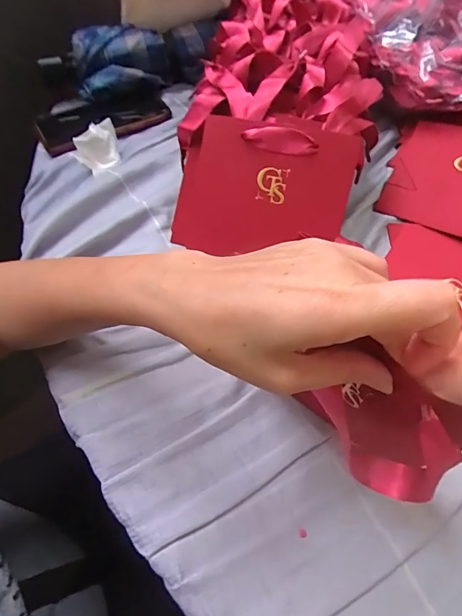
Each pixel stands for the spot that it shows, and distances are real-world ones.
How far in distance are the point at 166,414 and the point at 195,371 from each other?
41mm

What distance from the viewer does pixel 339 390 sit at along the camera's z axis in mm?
224

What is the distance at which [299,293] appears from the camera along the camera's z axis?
14.6cm

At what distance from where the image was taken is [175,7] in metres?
0.488

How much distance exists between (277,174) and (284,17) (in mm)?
235

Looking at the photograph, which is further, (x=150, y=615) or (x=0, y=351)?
(x=150, y=615)

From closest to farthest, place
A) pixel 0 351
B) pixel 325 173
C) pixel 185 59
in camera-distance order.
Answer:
1. pixel 0 351
2. pixel 325 173
3. pixel 185 59

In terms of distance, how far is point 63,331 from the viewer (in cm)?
24.6

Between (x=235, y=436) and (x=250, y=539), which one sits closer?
(x=250, y=539)

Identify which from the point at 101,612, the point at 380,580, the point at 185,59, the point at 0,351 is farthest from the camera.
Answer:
the point at 185,59

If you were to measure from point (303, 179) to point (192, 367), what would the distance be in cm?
19.1

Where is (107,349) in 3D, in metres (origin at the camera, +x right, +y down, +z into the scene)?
(-0.104, 0.035, 0.317)

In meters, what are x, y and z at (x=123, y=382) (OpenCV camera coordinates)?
(-0.088, 0.061, 0.307)

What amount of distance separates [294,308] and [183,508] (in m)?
0.187

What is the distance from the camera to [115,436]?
28.1cm

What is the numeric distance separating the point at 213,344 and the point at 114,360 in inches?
7.00

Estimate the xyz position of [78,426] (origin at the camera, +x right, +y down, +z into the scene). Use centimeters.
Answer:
(-11.9, 9.2, 29.2)

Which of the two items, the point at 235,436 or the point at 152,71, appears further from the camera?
the point at 152,71

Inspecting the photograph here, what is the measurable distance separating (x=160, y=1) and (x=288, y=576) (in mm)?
638

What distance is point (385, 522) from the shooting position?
0.845 feet

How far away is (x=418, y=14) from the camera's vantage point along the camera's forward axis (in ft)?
1.379

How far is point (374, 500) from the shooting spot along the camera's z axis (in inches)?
10.43

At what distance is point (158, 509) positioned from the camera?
10.17 inches
